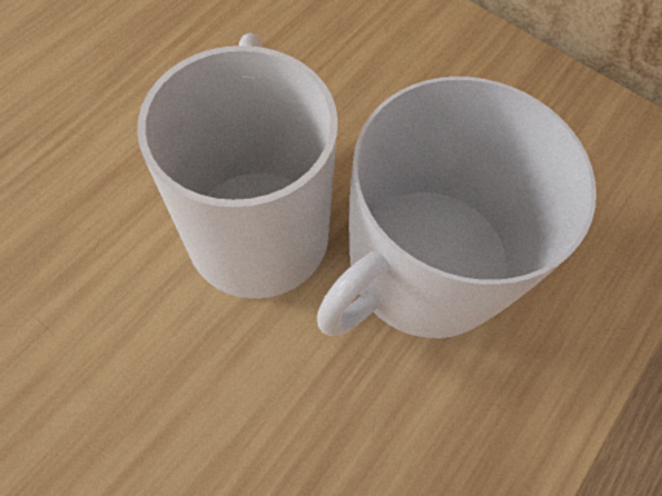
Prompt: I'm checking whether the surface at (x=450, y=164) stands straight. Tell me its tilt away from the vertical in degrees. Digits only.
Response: 4

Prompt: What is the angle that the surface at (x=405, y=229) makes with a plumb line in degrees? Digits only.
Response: 90

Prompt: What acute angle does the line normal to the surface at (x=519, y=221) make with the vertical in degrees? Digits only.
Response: 85

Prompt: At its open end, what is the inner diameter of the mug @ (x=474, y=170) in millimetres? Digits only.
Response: 95

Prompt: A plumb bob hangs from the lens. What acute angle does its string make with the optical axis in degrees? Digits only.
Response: 25

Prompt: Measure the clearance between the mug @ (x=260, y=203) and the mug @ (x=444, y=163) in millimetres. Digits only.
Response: 8

